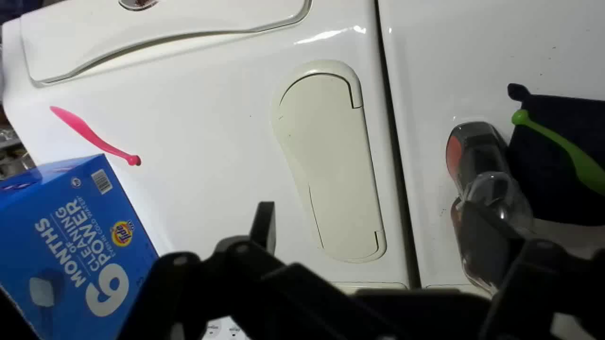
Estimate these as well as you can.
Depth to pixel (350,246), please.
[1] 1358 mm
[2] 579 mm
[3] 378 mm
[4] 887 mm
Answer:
2
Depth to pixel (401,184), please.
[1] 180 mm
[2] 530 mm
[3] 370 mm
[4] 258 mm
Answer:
2
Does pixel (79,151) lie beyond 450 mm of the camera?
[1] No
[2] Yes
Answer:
2
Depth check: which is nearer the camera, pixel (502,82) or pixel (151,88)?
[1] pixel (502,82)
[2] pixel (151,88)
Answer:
1
